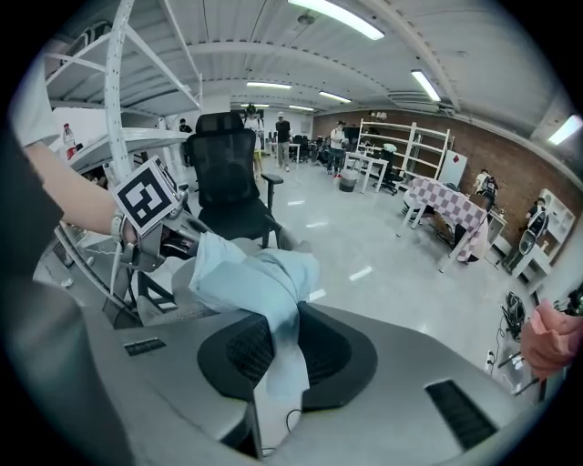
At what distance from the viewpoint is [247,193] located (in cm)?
106.5

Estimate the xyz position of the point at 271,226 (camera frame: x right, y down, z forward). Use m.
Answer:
(-0.076, -0.022, 0.515)

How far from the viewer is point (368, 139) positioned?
4021mm

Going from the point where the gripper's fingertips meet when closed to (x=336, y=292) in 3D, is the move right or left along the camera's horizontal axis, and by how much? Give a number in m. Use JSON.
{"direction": "right", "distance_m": 0.349}

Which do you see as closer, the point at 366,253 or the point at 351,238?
the point at 366,253

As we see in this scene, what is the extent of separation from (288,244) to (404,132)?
5160 mm

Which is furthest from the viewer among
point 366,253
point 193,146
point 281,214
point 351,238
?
point 281,214

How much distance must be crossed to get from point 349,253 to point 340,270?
261 millimetres

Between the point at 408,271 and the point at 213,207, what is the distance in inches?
73.79

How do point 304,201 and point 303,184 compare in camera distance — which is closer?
point 304,201

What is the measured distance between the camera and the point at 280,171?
150.36 inches

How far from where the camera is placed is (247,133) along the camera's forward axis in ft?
2.87

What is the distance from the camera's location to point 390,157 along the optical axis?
267.6 centimetres

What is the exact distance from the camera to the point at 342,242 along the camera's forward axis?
1424 millimetres

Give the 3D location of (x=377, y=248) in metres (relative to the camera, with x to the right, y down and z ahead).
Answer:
(0.941, 0.186, 1.349)

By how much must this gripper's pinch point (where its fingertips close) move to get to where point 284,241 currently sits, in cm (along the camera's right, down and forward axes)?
(-1.4, -2.1, 33.7)

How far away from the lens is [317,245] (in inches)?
54.11

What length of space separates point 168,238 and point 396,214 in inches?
109.64

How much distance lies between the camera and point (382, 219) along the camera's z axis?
186.2 centimetres

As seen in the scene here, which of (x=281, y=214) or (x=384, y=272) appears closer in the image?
(x=384, y=272)

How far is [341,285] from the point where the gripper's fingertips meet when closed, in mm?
1054

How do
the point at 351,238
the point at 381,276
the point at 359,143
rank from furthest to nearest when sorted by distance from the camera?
the point at 359,143, the point at 351,238, the point at 381,276

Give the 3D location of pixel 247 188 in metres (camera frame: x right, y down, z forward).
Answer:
(-0.353, -0.347, 1.051)

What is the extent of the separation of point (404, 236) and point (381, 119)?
4.26m

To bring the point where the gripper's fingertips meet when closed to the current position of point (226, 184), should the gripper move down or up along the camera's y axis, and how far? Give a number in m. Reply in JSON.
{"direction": "up", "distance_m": 0.424}

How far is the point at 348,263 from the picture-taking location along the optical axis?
46.81 inches

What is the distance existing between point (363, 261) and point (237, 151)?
144.3 centimetres
